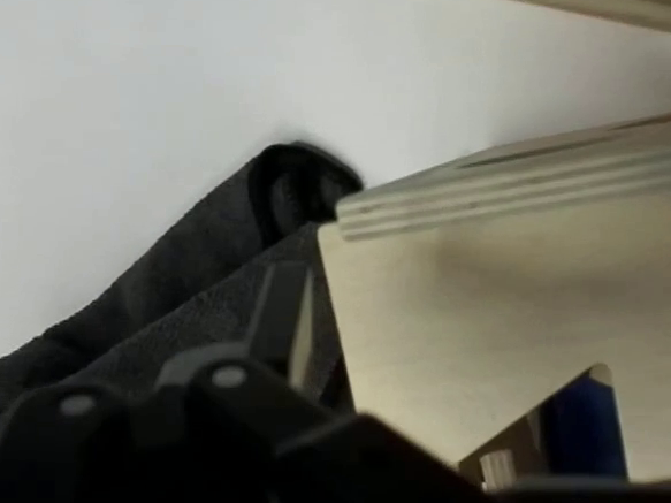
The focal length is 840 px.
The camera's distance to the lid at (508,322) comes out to nineteen centimetres.
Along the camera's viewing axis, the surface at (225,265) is thirty-four centimetres out.
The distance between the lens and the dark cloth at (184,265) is thirty-five centimetres.
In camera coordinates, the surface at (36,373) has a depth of thirty-four centimetres.
